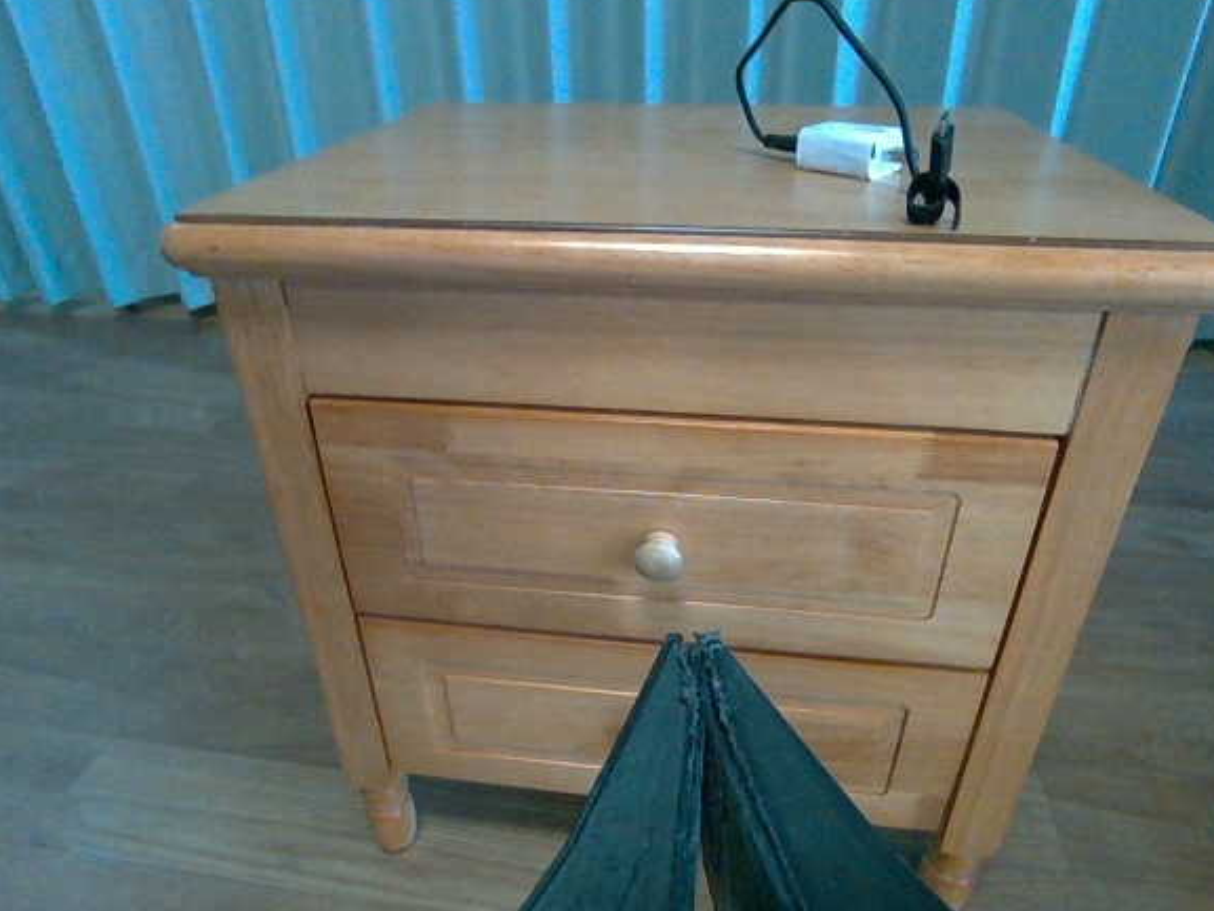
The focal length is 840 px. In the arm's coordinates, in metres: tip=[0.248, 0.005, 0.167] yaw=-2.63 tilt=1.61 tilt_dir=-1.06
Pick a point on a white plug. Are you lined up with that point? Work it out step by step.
White plug: pixel (853, 152)
Spot straight below the gripper: below the image
Gap right in the image ≈ 0.121 m
Gap up in the image ≈ 0.378 m
Image right, in the arm's axes = (cos(yaw), sin(yaw)) = (cos(-2.63), sin(-2.63)) = (-0.872, -0.490)
Image up, in the arm's axes = (-sin(yaw), cos(yaw)) = (0.490, -0.872)
Move = gap right * image right + gap up * image up = 0.121 * (-0.872, -0.490) + 0.378 * (0.490, -0.872) = (0.080, -0.389) m
Target = tip + move = (0.248, 0.005) + (0.080, -0.389) = (0.328, -0.384) m
Distance to move = sqrt(0.080^2 + (-0.389)^2) = 0.397 m
Lined up (within 0.02 m)? 0.397 >= 0.02, so no
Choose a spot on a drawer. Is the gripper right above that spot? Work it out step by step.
Drawer: pixel (659, 531)
Spot straight below the gripper: below the image
Gap right in the image ≈ 0.016 m
Gap up in the image ≈ 0.295 m
Image right, in the arm's axes = (cos(yaw), sin(yaw)) = (cos(-2.63), sin(-2.63)) = (-0.872, -0.490)
Image up, in the arm's axes = (-sin(yaw), cos(yaw)) = (0.490, -0.872)
Move = gap right * image right + gap up * image up = 0.016 * (-0.872, -0.490) + 0.295 * (0.490, -0.872) = (0.131, -0.265) m
Target = tip + move = (0.248, 0.005) + (0.131, -0.265) = (0.379, -0.260) m
Distance to move = sqrt(0.131^2 + (-0.265)^2) = 0.296 m
Lined up (within 0.02 m)? 0.296 >= 0.02, so no
